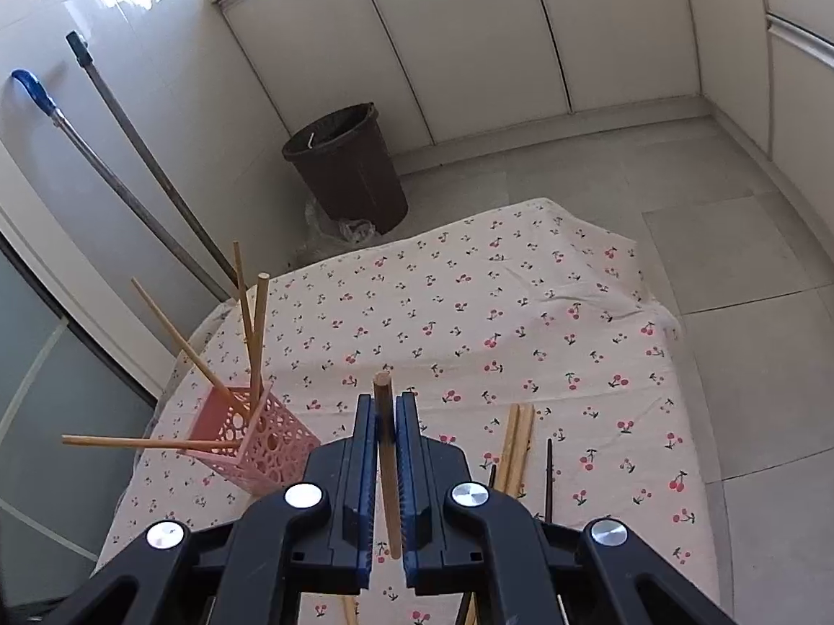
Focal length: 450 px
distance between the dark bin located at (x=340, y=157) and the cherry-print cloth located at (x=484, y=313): 675 millimetres
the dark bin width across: 214 millimetres
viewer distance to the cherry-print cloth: 449 millimetres
